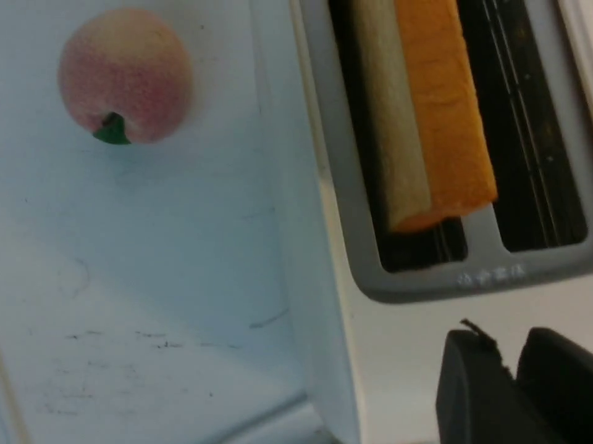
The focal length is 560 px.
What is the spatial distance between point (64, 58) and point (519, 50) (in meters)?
0.23

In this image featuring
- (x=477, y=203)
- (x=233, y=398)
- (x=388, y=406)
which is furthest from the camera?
(x=233, y=398)

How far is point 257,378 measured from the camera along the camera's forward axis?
0.34 m

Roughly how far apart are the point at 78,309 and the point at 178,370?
0.239 ft

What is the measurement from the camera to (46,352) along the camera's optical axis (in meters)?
0.34

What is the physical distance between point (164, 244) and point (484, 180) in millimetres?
243

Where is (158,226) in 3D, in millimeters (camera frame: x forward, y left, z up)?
(356, 89, -3)

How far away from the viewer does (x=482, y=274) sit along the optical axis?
18.9cm

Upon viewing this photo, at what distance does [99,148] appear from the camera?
0.37 metres

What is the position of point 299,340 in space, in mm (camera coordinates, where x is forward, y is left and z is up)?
(313, -2, -67)

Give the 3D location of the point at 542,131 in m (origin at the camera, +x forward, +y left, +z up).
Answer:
(0.211, -0.091, 0.034)

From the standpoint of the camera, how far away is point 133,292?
1.136 feet

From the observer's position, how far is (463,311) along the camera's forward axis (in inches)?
7.26

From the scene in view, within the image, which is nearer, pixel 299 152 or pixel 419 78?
pixel 419 78

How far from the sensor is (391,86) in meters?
0.17

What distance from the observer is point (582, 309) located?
0.613ft

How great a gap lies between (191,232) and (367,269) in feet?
0.63

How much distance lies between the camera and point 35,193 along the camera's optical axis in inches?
14.06

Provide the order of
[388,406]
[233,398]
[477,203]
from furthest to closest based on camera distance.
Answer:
1. [233,398]
2. [388,406]
3. [477,203]

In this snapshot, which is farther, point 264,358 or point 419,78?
point 264,358

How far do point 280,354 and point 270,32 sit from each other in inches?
7.78

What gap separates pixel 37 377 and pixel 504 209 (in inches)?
11.06

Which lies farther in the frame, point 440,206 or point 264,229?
point 264,229
